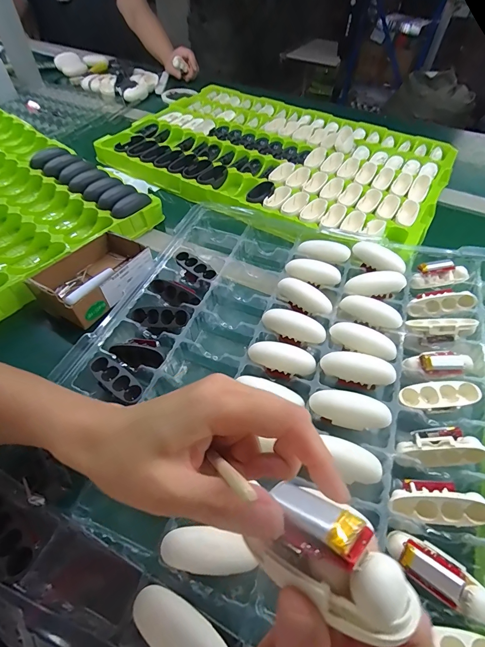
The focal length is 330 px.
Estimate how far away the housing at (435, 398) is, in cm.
29.5
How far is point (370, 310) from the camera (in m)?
0.354
